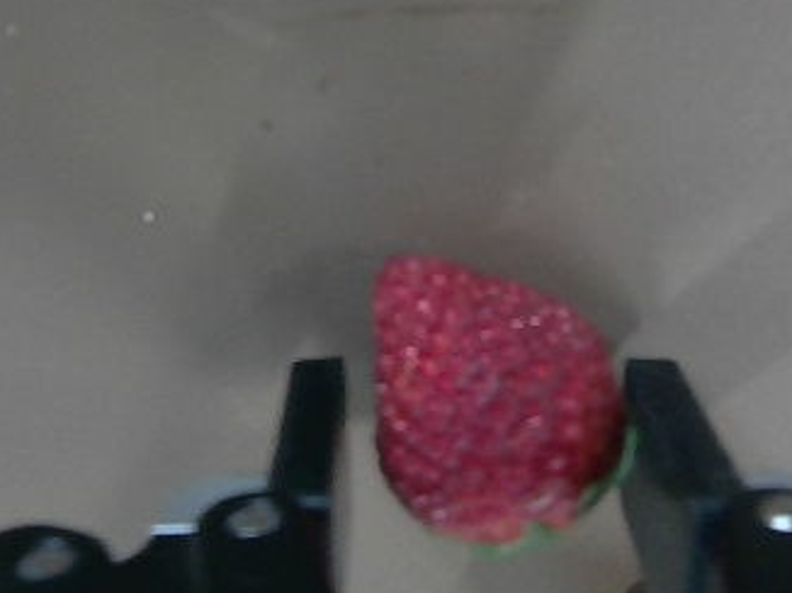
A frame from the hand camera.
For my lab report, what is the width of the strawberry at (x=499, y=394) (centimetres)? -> approximately 2.9 cm
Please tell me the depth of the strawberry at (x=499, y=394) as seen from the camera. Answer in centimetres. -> approximately 13.4 cm
